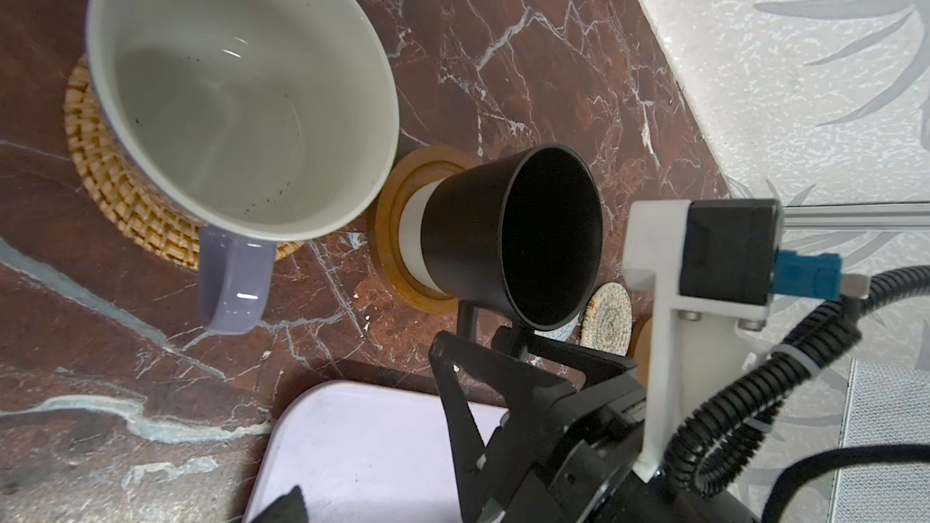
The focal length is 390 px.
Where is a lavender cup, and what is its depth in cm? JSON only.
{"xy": [239, 96], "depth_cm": 18.7}
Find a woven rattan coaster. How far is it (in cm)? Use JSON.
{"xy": [111, 186], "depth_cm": 16.4}
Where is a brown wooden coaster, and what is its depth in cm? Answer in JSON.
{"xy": [397, 259], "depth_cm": 25.3}
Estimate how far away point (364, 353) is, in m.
0.256
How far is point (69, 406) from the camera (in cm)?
16.6
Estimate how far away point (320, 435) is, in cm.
23.8
